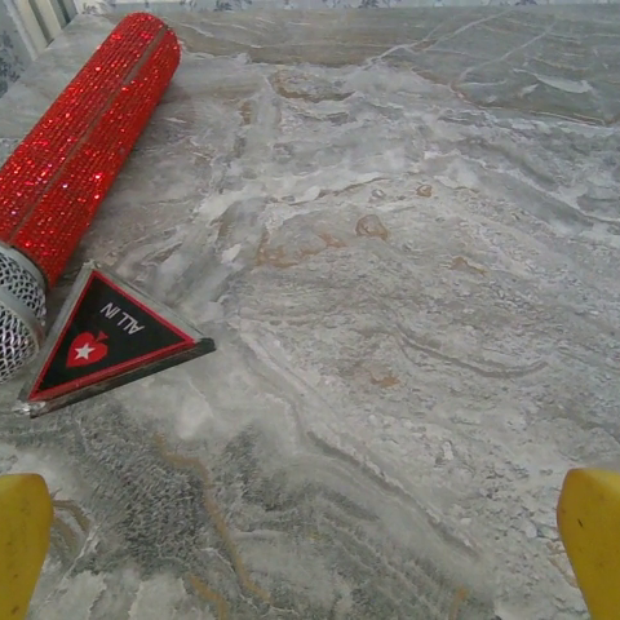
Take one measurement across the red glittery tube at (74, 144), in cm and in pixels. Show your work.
Physical span ≈ 3.9 cm
Opposite edges: (42, 118), (114, 176)
Span in pixels = sqrt((114 - 42)^2 + (176 - 118)^2) = 92 px
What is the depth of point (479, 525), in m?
0.143
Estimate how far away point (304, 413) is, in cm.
16.8
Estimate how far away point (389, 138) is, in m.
0.258
